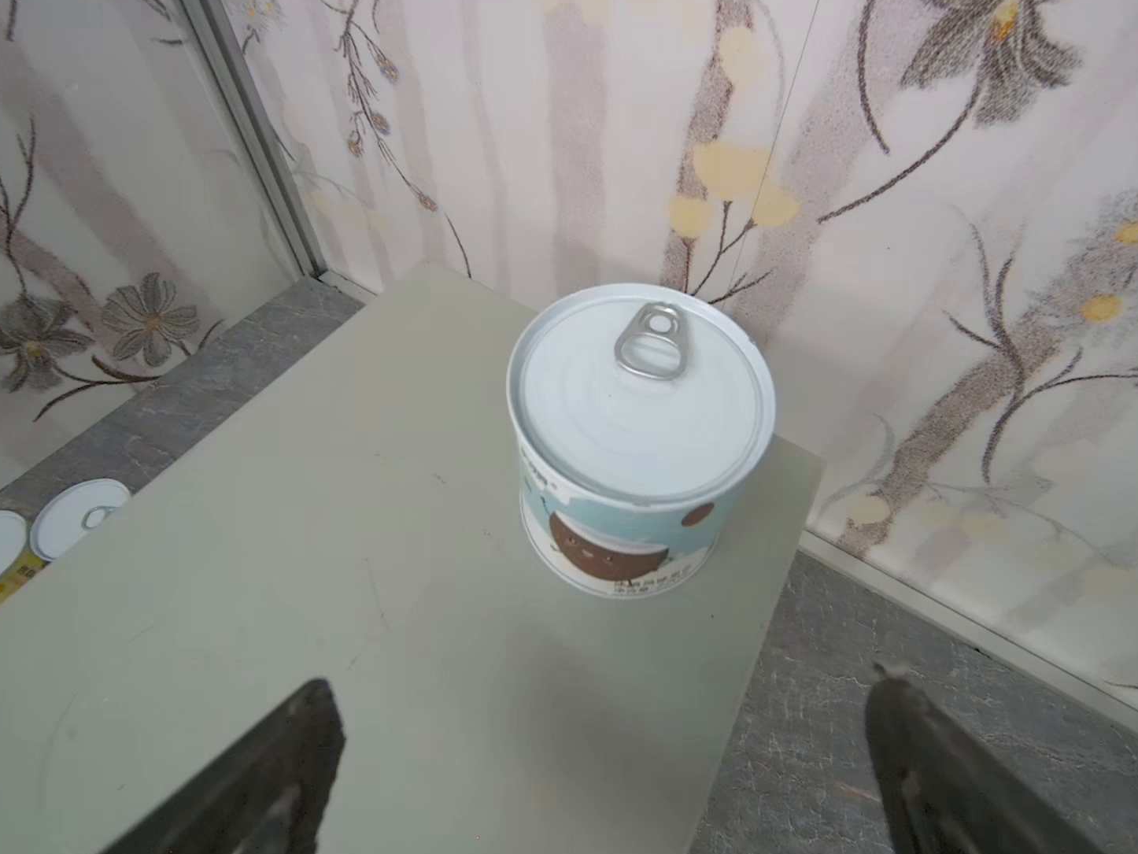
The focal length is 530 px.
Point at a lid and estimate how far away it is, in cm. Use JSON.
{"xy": [641, 393], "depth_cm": 15.1}
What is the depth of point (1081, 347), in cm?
36.4
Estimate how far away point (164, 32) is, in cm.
54.8
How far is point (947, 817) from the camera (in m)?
0.07
